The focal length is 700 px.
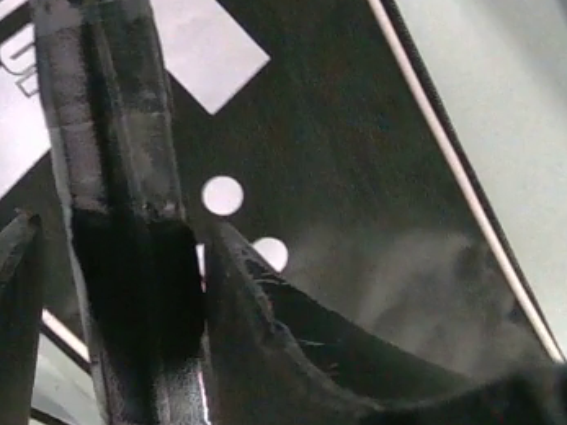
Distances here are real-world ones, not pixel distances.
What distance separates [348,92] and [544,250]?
4.40 inches

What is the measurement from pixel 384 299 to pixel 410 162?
4.6 centimetres

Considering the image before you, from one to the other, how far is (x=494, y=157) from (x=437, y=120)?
1.90 inches

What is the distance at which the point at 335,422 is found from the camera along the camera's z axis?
0.055 metres

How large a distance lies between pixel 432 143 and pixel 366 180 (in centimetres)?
2.5

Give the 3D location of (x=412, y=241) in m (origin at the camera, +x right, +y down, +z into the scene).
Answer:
(0.040, 0.009, 0.246)

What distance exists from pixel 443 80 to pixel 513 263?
6.8 centimetres

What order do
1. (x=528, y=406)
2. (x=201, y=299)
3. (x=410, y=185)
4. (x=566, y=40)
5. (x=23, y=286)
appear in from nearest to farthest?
1. (x=528, y=406)
2. (x=23, y=286)
3. (x=201, y=299)
4. (x=410, y=185)
5. (x=566, y=40)

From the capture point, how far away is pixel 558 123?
29.0cm

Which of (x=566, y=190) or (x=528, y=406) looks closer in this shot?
(x=528, y=406)

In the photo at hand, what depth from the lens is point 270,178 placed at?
225mm

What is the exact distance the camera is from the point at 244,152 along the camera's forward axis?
0.220 metres

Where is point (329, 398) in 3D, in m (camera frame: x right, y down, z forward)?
(0.003, 0.015, 0.063)

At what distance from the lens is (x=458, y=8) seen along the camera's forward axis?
0.267 m

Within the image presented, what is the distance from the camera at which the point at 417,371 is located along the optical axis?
79 mm

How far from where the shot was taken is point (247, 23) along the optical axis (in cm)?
21.6

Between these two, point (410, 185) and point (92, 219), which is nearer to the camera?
point (92, 219)

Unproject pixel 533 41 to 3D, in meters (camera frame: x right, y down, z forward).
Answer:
(0.091, -0.064, 0.282)

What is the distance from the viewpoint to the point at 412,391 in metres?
0.072

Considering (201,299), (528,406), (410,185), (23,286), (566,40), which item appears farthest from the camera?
(566,40)

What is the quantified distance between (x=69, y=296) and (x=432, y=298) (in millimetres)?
120

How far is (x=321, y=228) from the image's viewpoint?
0.766 feet

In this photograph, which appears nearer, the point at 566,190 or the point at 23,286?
the point at 23,286
